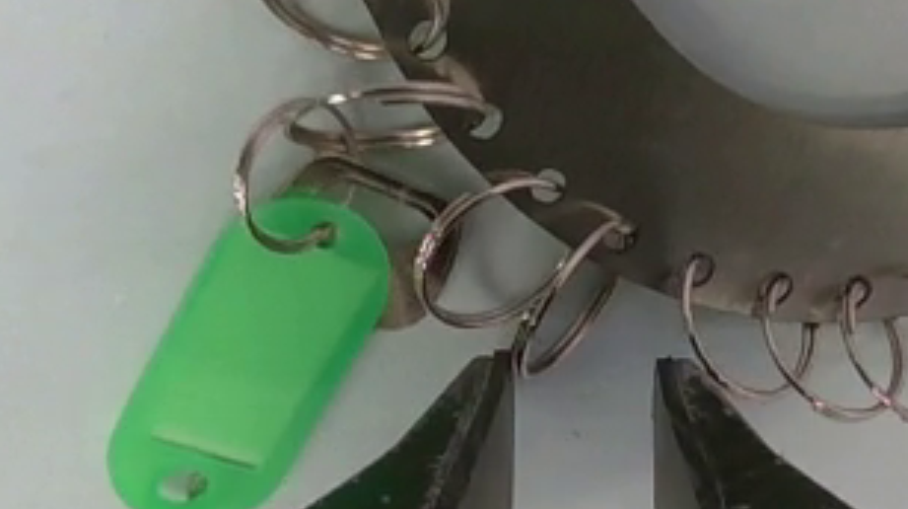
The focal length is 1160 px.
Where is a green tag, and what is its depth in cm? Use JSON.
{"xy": [252, 359], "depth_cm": 13.9}
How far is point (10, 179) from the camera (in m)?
0.14
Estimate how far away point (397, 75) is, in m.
0.14
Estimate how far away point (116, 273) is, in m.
0.14
